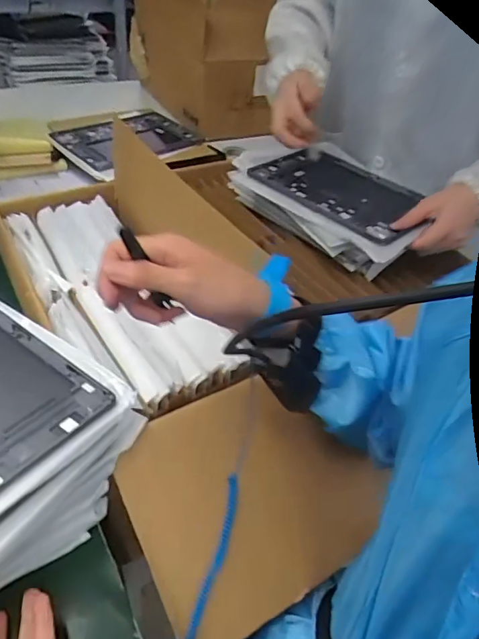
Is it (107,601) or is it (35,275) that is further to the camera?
(35,275)

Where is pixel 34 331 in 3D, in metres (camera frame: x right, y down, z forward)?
(-0.198, 0.011, 0.469)

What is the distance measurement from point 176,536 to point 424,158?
69.0 centimetres

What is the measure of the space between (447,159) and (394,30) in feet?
0.722

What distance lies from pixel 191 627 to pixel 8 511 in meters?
0.205

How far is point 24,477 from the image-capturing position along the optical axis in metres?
0.355

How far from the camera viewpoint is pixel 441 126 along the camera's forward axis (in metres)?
0.765

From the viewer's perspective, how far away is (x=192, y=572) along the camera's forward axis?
449 mm

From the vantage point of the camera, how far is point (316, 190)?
724 mm

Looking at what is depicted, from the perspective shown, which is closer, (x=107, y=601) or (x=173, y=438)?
(x=107, y=601)

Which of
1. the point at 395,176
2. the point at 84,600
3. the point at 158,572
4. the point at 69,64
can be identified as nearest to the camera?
the point at 84,600

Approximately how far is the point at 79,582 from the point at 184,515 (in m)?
0.103

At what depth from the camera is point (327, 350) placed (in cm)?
41.8

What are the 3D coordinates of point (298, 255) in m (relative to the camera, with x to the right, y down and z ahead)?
(0.085, -0.093, 0.708)

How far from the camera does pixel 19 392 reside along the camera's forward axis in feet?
1.359

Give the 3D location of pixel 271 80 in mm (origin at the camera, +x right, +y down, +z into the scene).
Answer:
(46, -342, 695)

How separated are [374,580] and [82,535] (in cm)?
24.9

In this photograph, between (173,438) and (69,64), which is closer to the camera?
(173,438)

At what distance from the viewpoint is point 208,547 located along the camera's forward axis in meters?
0.461

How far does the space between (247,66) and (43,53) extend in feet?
3.537

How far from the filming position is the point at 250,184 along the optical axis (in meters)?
0.734

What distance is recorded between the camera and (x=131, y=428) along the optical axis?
434 mm

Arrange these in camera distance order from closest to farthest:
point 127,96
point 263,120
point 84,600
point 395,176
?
point 84,600, point 395,176, point 263,120, point 127,96
